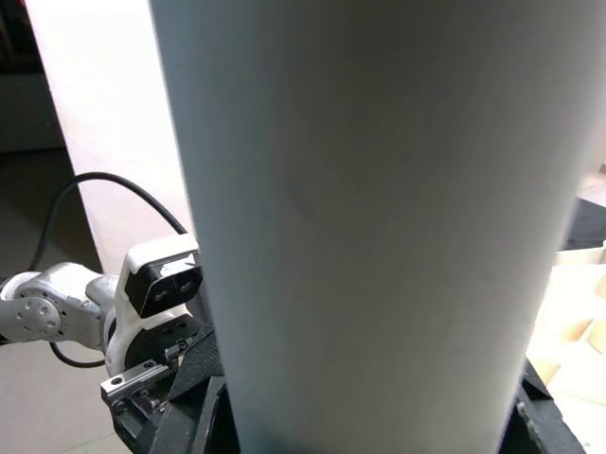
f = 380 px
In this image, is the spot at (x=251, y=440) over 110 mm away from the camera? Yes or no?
No.

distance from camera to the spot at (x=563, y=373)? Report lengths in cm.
32.1 cm.

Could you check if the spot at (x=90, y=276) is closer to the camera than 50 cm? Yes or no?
Yes.

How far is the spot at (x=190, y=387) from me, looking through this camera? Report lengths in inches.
2.6 in.

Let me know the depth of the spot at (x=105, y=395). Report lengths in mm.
203 mm.

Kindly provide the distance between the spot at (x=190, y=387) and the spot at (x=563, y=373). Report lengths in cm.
36.6 cm.

